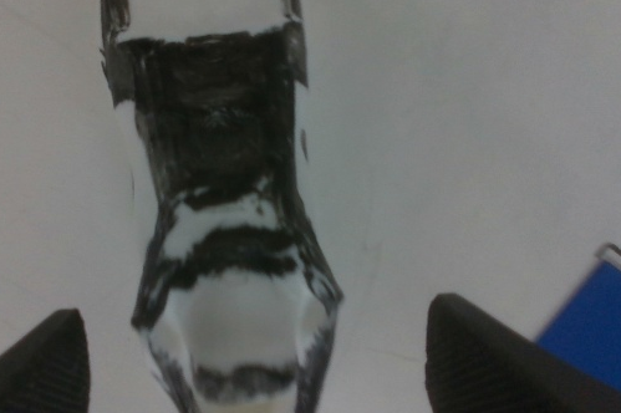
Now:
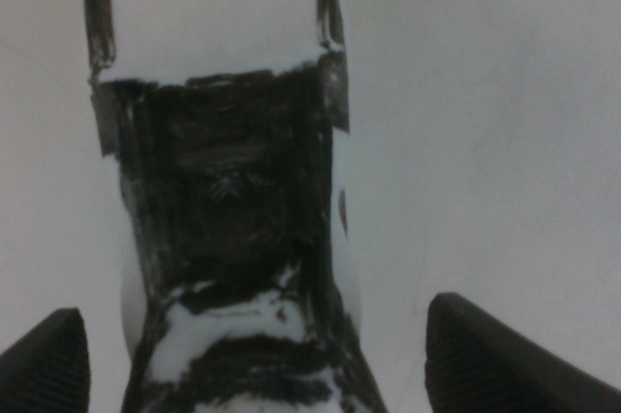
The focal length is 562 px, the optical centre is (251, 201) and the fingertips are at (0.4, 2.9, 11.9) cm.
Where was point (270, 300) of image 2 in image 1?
[251, 200]
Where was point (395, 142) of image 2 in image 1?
[345, 105]
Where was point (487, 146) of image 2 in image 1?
[418, 109]
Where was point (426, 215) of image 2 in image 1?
[372, 167]
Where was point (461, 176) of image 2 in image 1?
[398, 133]
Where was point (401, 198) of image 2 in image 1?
[351, 151]
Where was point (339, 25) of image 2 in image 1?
[298, 3]
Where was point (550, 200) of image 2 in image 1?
[470, 154]
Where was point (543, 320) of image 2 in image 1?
[468, 255]
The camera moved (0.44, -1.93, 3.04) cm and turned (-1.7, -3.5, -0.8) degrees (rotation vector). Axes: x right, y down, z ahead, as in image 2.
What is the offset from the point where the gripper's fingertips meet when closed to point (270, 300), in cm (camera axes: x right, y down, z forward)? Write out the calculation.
Match in image 1: (251, 200)
Lens distortion: small
Without the rotation = (251, 200) rotated by (1.7, 3.5, 0.8) degrees = (286, 184)
Shift in y = 184 − 300 = -116 px
Pixels from centre = 184 − 201 = -17 px
Depth = (focal length × move down − pixels from centre × move ahead) / shift = (562 × (-1.93) − (-17) × 3.04) / (-116) = (-1084.66 − (-51.68)) / (-116) = -1032.98 / (-116) = 8.9 cm
Right of the camera = (x − centre x) × depth / focal length = (270 − 251) × 8.9 / 562 = 0.3 cm
Down from the camera = (y − centre y) × depth / focal length = (300 − 201) × 8.9 / 562 = 1.6 cm
Offset = (right, down, depth) − fingertips = (0.3, 1.6, 8.9) − (0.4, 2.9, 11.9) = (-0.1, -1.3, -3.0) cm
Between the fingers? no
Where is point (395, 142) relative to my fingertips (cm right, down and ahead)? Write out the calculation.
Match in image 1: (345, 105)
Lens distortion: small
Without the rotation = (345, 105) rotated by (1.7, 3.5, 0.8) degrees = (383, 88)
Shift in y = 88 − 142 = -54 px
Pixels from centre = 88 − 201 = -113 px
Depth = (focal length × move down − pixels from centre × move ahead) / shift = (562 × (-1.93) − (-113) × 3.04) / (-54) = (-1084.66 − (-343.52)) / (-54) = -741.14 / (-54) = 13.7 cm
Right of the camera = (x − centre x) × depth / focal length = (395 − 251) × 13.7 / 562 = 3.5 cm
Down from the camera = (y − centre y) × depth / focal length = (142 − 201) × 13.7 / 562 = -1.4 cm
Offset = (right, down, depth) − fingertips = (3.5, -1.4, 13.7) − (0.4, 2.9, 11.9) = (3.1, -4.3, 1.8) cm
Between the fingers? no
